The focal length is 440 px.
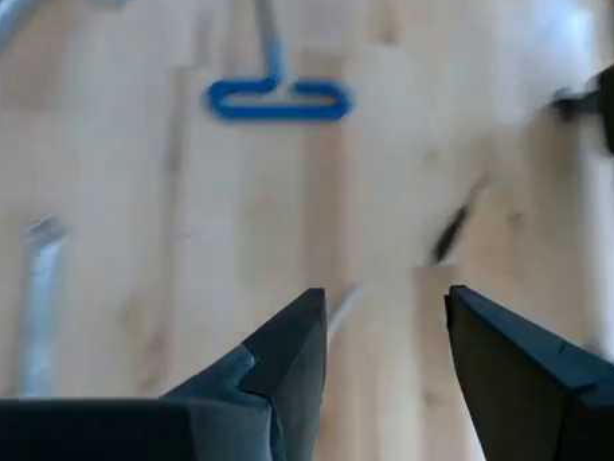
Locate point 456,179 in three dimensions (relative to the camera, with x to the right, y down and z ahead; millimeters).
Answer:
(125, -43, 354)

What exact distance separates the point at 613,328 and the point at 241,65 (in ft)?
1.340

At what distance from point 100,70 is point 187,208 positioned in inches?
3.82

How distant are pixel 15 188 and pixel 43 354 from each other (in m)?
0.089

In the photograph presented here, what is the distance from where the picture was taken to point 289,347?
0.242ft

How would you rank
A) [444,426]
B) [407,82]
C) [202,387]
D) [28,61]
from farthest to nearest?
[407,82] > [444,426] > [28,61] > [202,387]

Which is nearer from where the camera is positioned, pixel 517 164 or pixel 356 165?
pixel 356 165

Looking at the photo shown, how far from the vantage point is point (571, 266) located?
0.385m

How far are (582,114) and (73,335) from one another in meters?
0.487

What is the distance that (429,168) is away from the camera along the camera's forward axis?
0.347 metres

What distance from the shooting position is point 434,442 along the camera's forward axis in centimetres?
30.3

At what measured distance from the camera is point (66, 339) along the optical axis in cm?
24.1

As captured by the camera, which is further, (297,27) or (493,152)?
(493,152)

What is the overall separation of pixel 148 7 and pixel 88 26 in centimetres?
3.9

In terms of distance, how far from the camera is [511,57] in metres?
0.407

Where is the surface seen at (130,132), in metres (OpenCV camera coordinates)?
(-0.105, -0.059, 0.272)

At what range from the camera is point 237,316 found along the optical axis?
0.273m

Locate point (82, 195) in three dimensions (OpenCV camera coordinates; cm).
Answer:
(-12.5, -2.0, 25.7)

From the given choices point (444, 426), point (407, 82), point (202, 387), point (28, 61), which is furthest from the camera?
point (407, 82)

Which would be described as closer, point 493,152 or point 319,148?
point 319,148

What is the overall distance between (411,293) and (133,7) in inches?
10.58

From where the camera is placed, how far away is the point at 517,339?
0.071m

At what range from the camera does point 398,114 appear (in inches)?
13.60
